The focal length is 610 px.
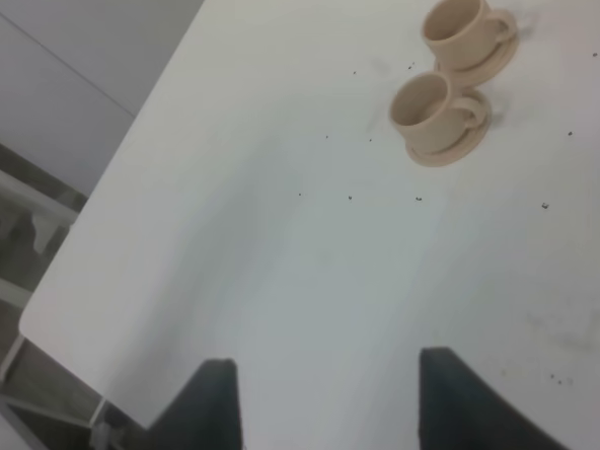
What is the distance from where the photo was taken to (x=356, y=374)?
0.46 m

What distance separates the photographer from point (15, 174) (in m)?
2.57

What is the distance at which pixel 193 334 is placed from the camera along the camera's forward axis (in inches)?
24.06

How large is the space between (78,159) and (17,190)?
1.901ft

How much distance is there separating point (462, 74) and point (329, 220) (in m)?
0.17

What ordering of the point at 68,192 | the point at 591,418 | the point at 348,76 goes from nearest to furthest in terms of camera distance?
1. the point at 591,418
2. the point at 348,76
3. the point at 68,192

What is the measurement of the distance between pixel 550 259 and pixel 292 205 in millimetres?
276

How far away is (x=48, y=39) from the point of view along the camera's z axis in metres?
1.70

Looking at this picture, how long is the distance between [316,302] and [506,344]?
0.17 m

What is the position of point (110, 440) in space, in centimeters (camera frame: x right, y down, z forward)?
(-59.2, 67.4, 192.5)

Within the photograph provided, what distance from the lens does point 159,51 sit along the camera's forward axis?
1.68 m

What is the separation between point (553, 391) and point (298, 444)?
0.628 ft

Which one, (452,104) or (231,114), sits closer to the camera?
(452,104)

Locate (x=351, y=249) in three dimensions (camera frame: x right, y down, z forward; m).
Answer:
(0.044, 0.021, 0.527)

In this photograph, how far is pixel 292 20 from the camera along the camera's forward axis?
2.706ft

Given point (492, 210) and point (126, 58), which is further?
point (126, 58)

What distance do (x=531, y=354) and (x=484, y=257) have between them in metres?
0.08

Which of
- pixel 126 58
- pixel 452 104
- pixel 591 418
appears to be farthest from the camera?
pixel 126 58

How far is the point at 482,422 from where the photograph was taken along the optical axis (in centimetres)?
8.8

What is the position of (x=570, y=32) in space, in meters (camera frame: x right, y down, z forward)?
(0.215, -0.153, 0.493)

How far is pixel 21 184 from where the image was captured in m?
2.58

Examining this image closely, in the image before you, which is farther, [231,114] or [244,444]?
[231,114]

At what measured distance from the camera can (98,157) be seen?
2.14 meters
